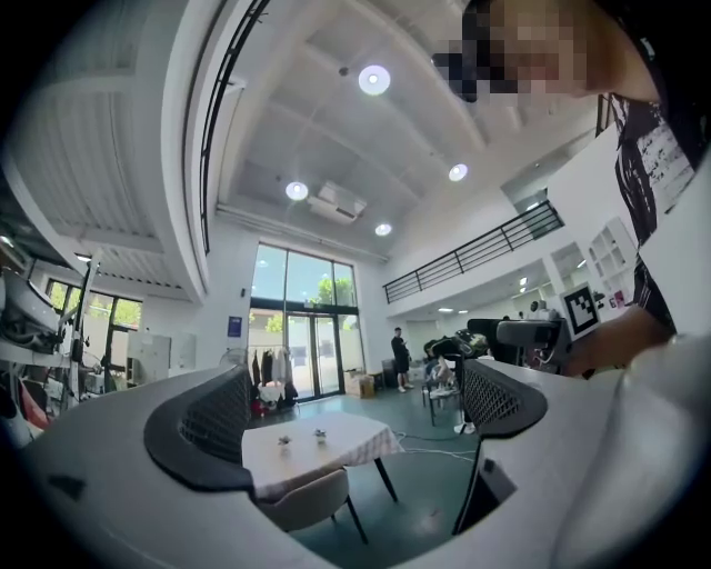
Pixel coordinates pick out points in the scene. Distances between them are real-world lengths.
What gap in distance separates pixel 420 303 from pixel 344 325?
8.317ft

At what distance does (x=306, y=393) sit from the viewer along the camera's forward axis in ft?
12.514

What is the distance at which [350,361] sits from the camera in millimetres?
4951

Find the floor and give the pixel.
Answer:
(428, 507)

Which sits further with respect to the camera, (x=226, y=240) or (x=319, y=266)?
(x=319, y=266)

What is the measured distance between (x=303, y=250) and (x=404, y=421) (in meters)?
5.087

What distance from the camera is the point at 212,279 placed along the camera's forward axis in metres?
3.144

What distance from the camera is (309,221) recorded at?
16.949 ft

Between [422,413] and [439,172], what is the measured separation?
6.225m

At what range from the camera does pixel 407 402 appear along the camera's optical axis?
9.828 ft

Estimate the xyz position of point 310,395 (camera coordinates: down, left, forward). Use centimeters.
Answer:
(298.0, 130.7, 386.0)

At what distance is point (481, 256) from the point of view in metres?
3.947

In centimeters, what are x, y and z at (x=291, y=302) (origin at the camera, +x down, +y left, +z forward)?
(56.4, 190.8, 447.5)

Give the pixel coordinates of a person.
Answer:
(397,357)

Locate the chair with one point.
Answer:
(301, 499)

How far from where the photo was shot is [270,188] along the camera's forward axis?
4.091 meters

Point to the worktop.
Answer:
(334, 446)

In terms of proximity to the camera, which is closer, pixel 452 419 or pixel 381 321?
pixel 452 419

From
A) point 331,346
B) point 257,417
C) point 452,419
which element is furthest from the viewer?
point 331,346

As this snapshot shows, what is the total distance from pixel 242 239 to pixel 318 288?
262.6 cm

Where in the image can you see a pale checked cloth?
(371,446)

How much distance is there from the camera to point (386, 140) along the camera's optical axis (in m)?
3.532
